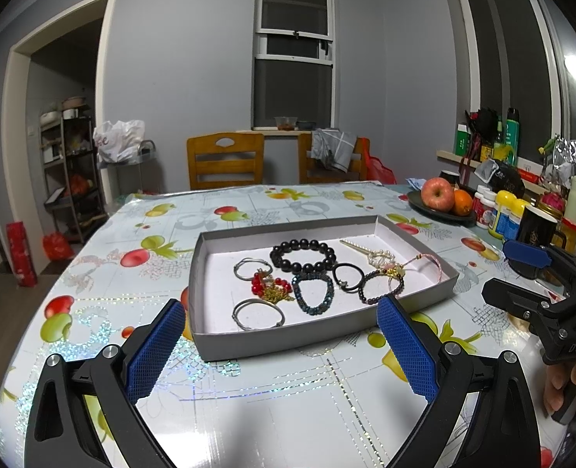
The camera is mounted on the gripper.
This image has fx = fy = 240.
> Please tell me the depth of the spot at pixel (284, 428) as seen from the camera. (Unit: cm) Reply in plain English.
The estimated depth of the spot at pixel (284, 428) from the camera is 12.7cm.
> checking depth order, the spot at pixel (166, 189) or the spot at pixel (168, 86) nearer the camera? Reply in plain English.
Measured from the camera, the closer of the spot at pixel (166, 189) and the spot at pixel (168, 86) is the spot at pixel (168, 86).
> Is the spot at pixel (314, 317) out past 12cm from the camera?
yes
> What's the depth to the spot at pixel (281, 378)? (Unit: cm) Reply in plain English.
The z-distance from the camera to the spot at pixel (281, 378) is 16.8cm.
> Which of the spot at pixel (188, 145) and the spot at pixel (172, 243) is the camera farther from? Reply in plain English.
Of the spot at pixel (188, 145) and the spot at pixel (172, 243), the more distant from the viewpoint is the spot at pixel (188, 145).
